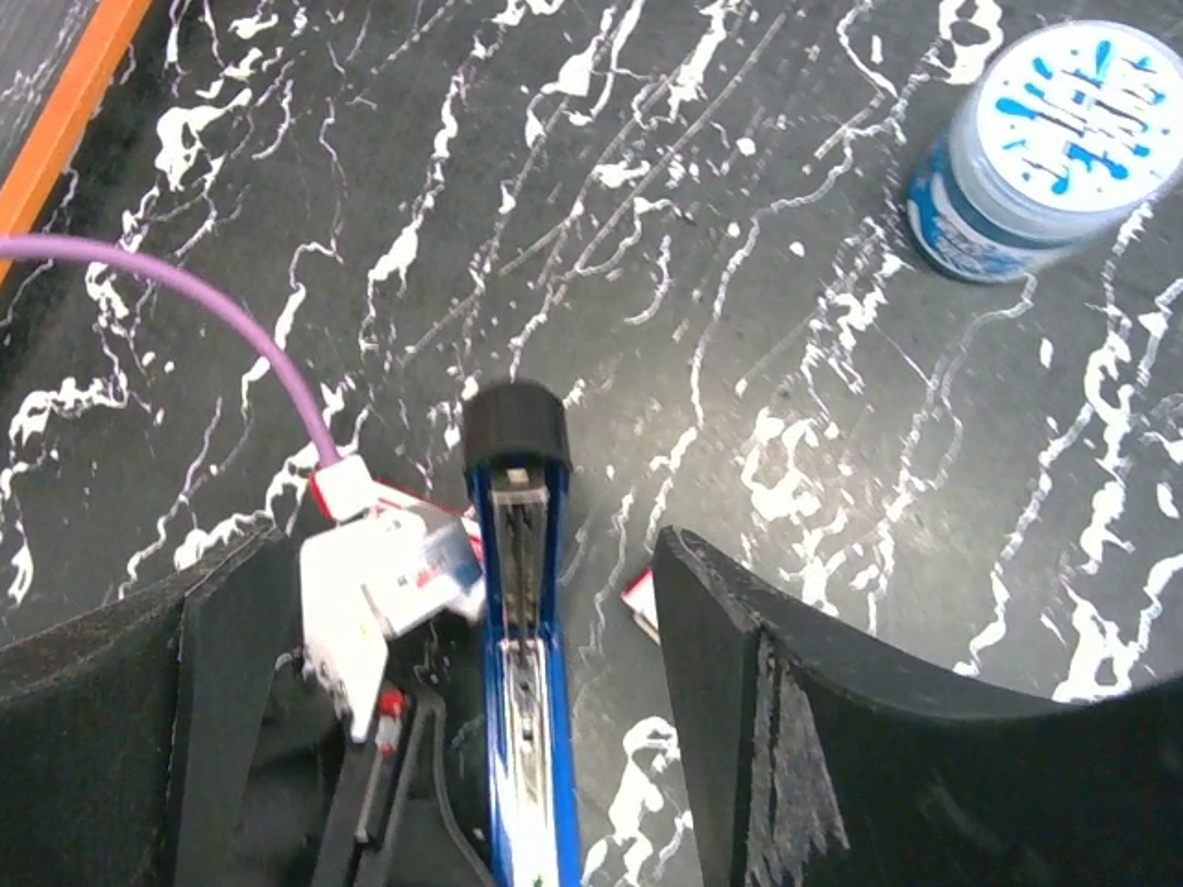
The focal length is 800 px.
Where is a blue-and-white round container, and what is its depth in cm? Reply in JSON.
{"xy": [1065, 146], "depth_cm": 24.5}
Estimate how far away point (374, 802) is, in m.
0.257
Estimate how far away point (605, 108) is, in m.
0.344
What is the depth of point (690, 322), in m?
0.331
